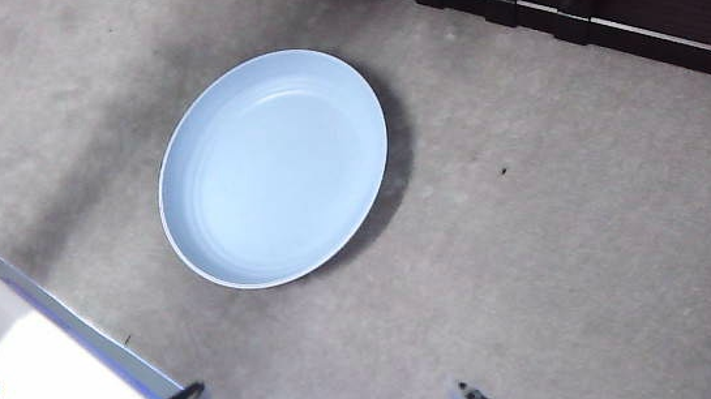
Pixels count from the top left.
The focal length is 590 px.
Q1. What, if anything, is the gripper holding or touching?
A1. Nothing

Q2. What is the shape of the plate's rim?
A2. Round

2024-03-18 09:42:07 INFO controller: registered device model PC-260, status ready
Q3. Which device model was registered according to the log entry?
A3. The registered device model was PC-260.

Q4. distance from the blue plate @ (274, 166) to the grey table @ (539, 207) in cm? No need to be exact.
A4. roughly 21 cm

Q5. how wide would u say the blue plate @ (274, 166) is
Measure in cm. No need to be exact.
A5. The blue plate @ (274, 166): about 20 cm.

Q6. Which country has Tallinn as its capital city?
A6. Estonia

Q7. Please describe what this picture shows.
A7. A light blue plate rests on a grey surface, with part of a dark object at the upper right and a bright white and blue object at the lower left.

